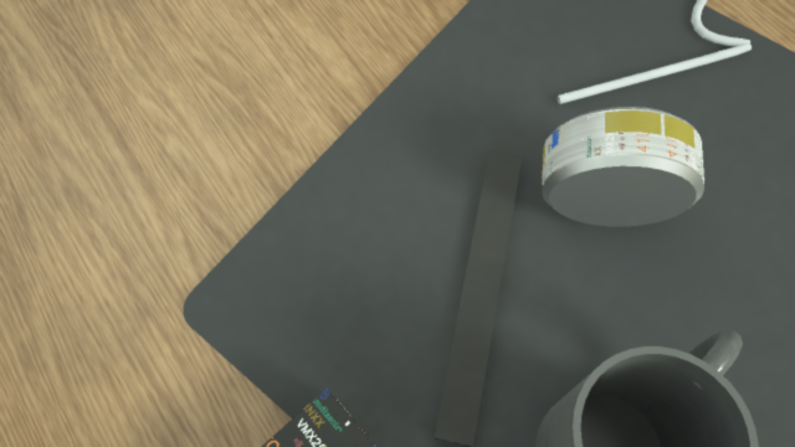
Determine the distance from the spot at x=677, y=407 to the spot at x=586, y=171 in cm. 12 cm
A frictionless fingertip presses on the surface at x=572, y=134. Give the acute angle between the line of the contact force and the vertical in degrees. 49 deg
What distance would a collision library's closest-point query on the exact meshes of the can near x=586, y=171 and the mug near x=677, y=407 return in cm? 8 cm
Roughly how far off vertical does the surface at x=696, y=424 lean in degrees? 0 deg
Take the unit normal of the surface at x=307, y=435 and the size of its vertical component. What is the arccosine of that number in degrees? 0 deg
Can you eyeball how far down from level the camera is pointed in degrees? 67 deg
